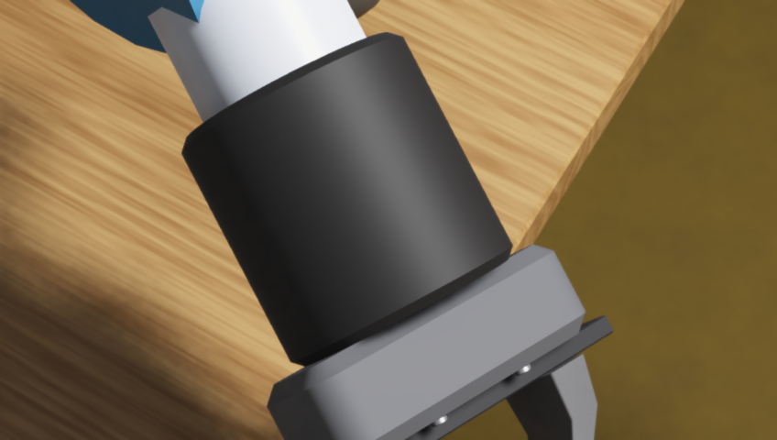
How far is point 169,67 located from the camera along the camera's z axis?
729mm

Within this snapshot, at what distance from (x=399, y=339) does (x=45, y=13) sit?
28.5cm

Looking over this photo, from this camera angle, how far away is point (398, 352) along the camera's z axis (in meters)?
0.518

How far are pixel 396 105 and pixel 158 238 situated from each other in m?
0.200

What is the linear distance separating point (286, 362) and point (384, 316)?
0.168 m

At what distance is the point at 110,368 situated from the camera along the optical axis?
67.1cm

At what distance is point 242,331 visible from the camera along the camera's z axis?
2.224ft

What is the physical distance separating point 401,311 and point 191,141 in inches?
3.08

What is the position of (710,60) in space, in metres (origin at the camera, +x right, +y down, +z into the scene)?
(0.273, -0.136, 1.580)

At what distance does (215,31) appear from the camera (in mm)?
522

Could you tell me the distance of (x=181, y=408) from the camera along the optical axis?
664 millimetres

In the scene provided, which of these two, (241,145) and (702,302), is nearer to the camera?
(241,145)

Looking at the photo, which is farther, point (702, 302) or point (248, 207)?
point (702, 302)

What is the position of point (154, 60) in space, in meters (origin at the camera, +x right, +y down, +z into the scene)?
(-0.092, -0.063, 0.730)

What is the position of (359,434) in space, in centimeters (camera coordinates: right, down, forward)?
(-0.8, 5.8, 50.6)

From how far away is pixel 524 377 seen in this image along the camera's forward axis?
551mm

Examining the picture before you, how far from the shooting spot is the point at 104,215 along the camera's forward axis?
699mm

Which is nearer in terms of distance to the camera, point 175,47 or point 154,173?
point 175,47

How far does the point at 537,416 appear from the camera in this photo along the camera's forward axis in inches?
22.14

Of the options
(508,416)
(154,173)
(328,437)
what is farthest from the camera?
(508,416)

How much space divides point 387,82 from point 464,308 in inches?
2.70

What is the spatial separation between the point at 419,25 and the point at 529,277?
21.4 centimetres

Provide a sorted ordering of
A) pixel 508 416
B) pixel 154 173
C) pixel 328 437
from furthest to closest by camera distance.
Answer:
pixel 508 416 → pixel 154 173 → pixel 328 437
